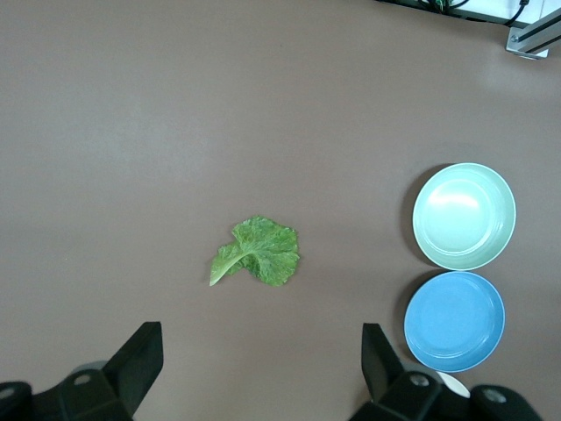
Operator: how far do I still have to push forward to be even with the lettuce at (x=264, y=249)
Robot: About 44.5 cm.
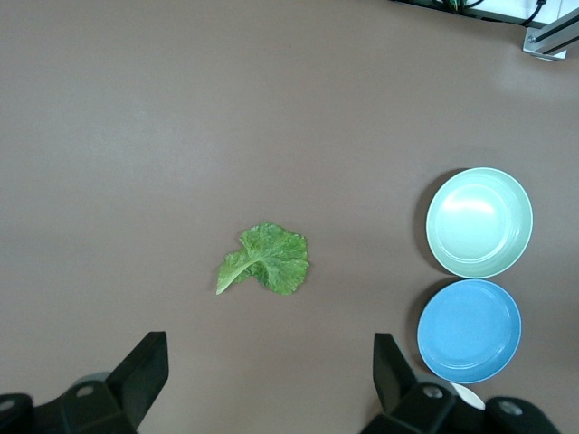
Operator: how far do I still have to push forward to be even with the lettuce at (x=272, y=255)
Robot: About 44.5 cm.
